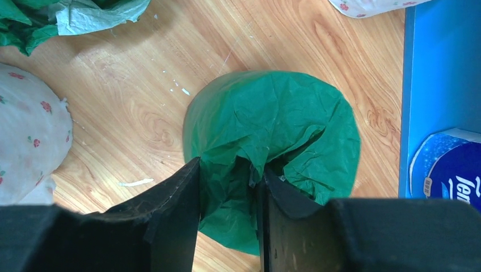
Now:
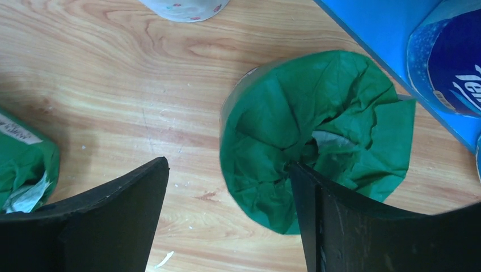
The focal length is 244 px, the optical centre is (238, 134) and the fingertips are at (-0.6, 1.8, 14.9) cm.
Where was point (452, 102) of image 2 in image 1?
[434, 190]
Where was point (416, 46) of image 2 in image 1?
[435, 144]
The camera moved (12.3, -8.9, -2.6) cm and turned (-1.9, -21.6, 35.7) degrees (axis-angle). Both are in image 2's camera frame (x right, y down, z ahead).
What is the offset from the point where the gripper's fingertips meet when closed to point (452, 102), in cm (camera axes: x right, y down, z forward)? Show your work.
Match in image 1: (434, 190)
Lens distortion: small
Without the rotation = (434, 190) rotated by (1.9, 21.6, -35.7) degrees = (652, -25)
Shift in x = 652 - 452 = 200 px
Pixels from centre = 652 - 238 = 414 px
Depth = (focal length * move right - pixels from centre * move ahead) / shift = (244 * 12.3 - 414 * (-2.6)) / 200 = (3001.2 - (-1076.4)) / 200 = 4077.6 / 200 = 20.4 cm
Right of the camera ~ 18.2 cm
Down from the camera ~ -2.7 cm
From the fingertips = (right, down, depth) - fingertips = (18.2, -2.7, 20.4) - (-0.6, 1.8, 14.9) = (18.8, -4.5, 5.5) cm
Would the fingertips close on that exact spot? no
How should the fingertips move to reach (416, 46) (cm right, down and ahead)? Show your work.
Match in image 1: (435, 144)
Lens distortion: small
Without the rotation = (435, 144) rotated by (1.9, 21.6, -35.7) degrees = (603, -80)
Shift in x = 603 - 416 = 187 px
Pixels from centre = 603 - 238 = 365 px
Depth = (focal length * move right - pixels from centre * move ahead) / shift = (244 * 12.3 - 365 * (-2.6)) / 187 = (3001.2 - (-949)) / 187 = 3950.2 / 187 = 21.1 cm
Right of the camera ~ 15.7 cm
Down from the camera ~ -7.7 cm
From the fingertips = (right, down, depth) - fingertips = (15.7, -7.7, 21.1) - (-0.6, 1.8, 14.9) = (16.3, -9.5, 6.2) cm
Would the fingertips close on that exact spot? no
